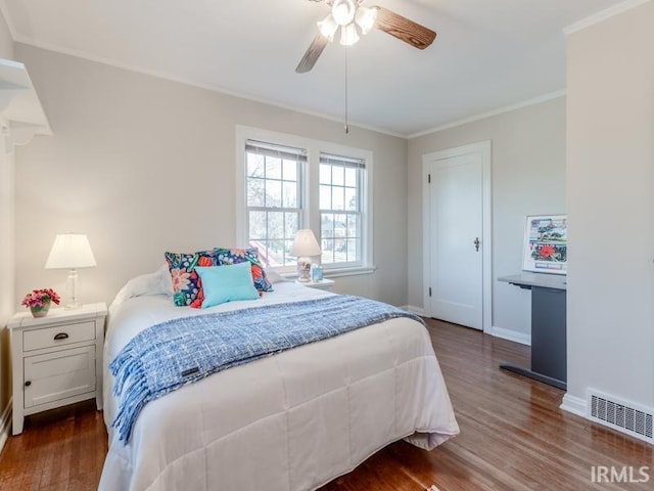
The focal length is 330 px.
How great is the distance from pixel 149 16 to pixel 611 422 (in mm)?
3757

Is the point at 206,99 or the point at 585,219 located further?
the point at 206,99

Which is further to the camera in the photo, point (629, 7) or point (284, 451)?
point (629, 7)

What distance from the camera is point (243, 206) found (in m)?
3.23

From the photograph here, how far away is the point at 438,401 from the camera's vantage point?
68.7 inches

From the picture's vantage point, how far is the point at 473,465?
1.69 metres

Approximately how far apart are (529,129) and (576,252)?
1848 mm

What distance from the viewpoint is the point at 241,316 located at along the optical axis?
1.81 metres

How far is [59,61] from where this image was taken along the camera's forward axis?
2.39 metres

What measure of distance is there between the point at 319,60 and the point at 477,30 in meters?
1.13

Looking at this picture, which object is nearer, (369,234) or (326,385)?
(326,385)

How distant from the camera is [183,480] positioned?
3.45 feet

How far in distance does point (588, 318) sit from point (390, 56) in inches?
89.6

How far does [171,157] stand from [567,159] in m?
3.02

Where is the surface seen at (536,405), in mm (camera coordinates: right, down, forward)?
(1440, 1096, 2277)

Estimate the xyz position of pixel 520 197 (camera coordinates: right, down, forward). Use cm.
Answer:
(207, -51, 356)

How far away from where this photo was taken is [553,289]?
2539mm

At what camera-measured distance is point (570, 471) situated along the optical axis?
64.7 inches

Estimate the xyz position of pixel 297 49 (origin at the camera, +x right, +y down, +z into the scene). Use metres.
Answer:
(-0.21, -1.43, 2.42)

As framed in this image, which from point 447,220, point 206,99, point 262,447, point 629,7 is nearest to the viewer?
point 262,447

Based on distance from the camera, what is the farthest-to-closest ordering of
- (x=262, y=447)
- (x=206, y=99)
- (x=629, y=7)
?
(x=206, y=99), (x=629, y=7), (x=262, y=447)

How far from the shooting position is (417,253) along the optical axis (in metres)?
4.65

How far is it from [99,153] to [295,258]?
6.49ft
